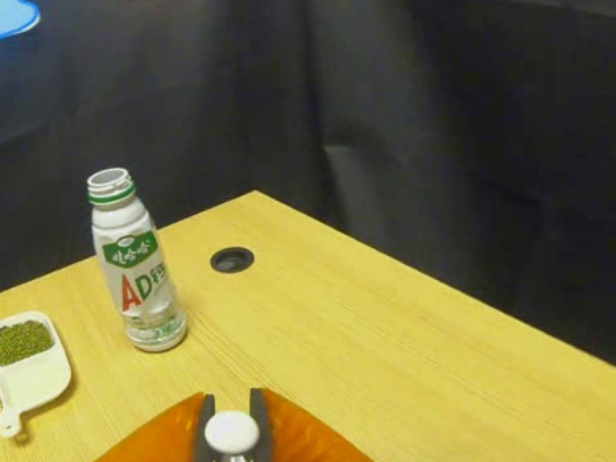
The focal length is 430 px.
the point at (431, 130) depth estimate (centimetres):
79.0
the point at (37, 136) depth from viewpoint (centimetres):
56.6
closer one (the point at (165, 165), the point at (362, 268)):
point at (362, 268)
